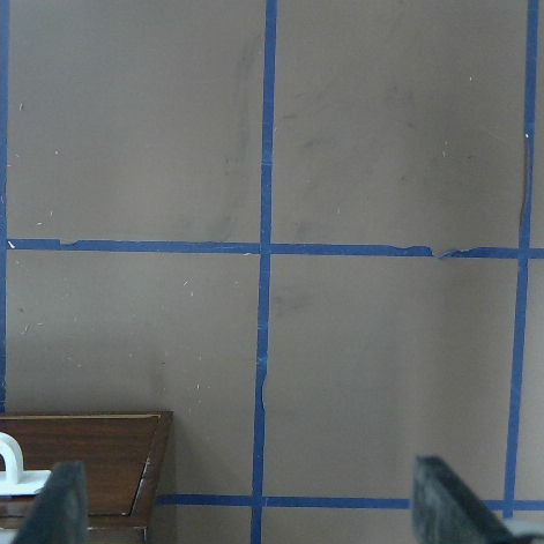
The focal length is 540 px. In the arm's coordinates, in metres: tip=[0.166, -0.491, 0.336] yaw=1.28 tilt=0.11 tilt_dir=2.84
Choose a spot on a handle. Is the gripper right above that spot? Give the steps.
Handle: pixel (10, 482)
Going straight down, the gripper lands at: (220, 343)
Gap right in the picture: about -0.145 m
Gap up in the picture: about -0.073 m
Picture right, in the arm's axes = (cos(yaw), sin(yaw)) = (cos(1.28), sin(1.28)) = (0.287, 0.958)
Picture up, in the arm's axes = (-sin(yaw), cos(yaw)) = (-0.958, 0.287)
Move = gap right * picture right + gap up * picture up = -0.145 * (0.287, 0.958) + (-0.073) * (-0.958, 0.287) = (0.028, -0.160) m
Goal = tip + move = (0.166, -0.491) + (0.028, -0.160) = (0.194, -0.651) m
Length of the move = sqrt(0.028^2 + (-0.160)^2) = 0.162 m
Lined up (within 0.02 m)? 0.162 >= 0.02, so no
